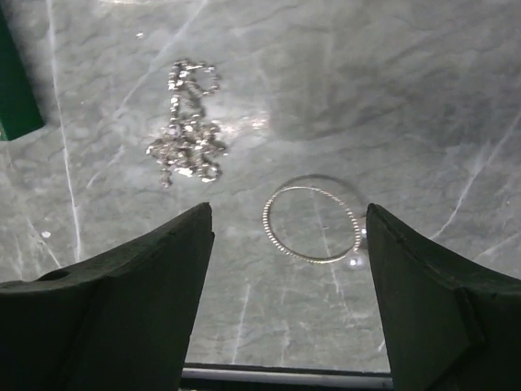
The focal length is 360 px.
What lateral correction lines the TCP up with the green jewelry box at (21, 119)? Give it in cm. left by 15.0 cm
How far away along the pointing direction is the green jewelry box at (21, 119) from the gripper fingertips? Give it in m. approximately 0.065 m
